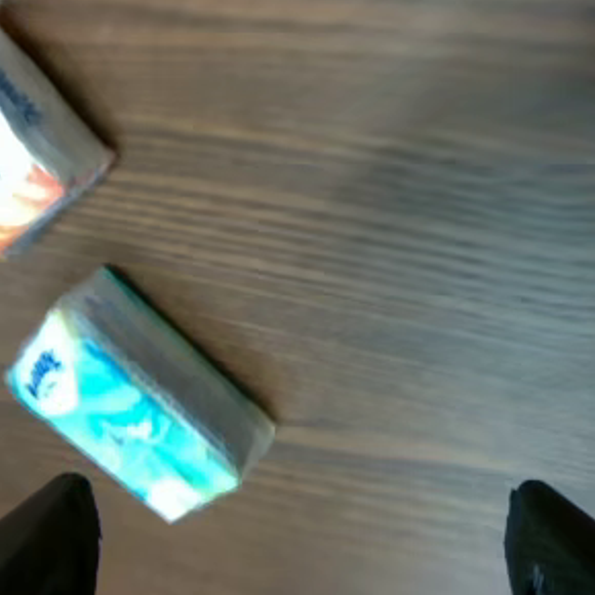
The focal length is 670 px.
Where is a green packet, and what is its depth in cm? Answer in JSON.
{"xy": [107, 376], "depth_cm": 18.7}
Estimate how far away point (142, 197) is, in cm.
18.4
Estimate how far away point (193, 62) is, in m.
0.15
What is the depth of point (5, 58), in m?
0.16
